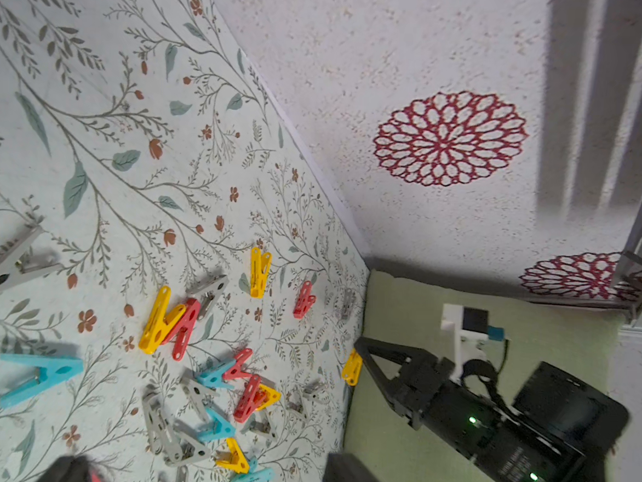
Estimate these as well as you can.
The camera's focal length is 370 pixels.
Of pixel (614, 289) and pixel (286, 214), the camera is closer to pixel (286, 214).
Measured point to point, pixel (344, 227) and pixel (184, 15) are 44.7 centimetres apart.
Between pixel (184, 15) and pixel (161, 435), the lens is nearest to pixel (161, 435).
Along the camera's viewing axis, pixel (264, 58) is 43.7 centimetres out.
